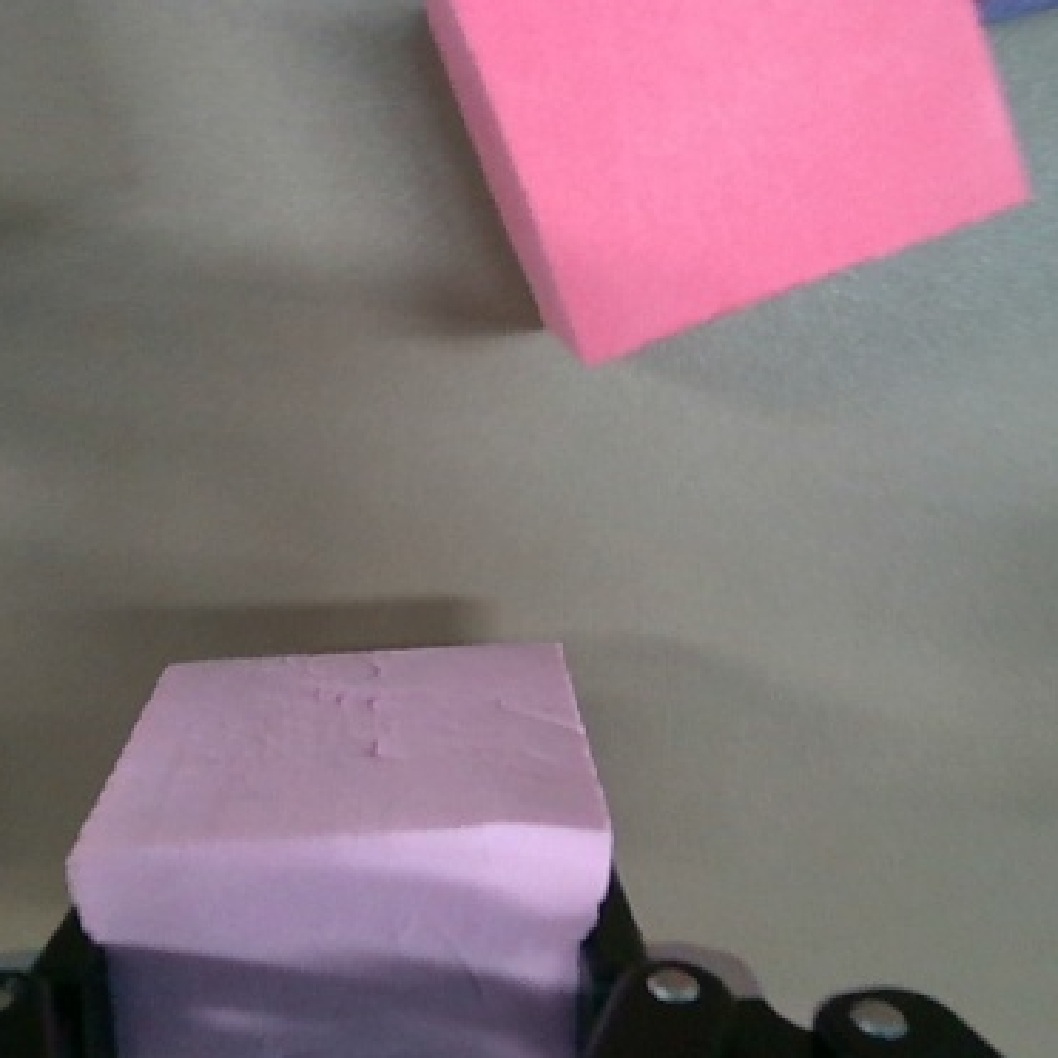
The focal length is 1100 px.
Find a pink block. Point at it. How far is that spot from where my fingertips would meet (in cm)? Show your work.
Where the fingertips would meet: at (361, 877), depth ≈ 16.4 cm
Pink block: at (342, 863), depth ≈ 12.3 cm
Forward = object depth − fingertip depth = 12.3 − 16.4 = -4.1 cm
Right of the fingertips ≈ 0.1 cm
Down from the fingertips ≈ -1.6 cm
Total distance = √(forward² + right² + down²) = √((-4.1)² + 0.1² + (-1.6)²) = 4.4 cm
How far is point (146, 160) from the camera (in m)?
0.191
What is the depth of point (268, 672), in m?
0.170
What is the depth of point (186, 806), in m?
0.130
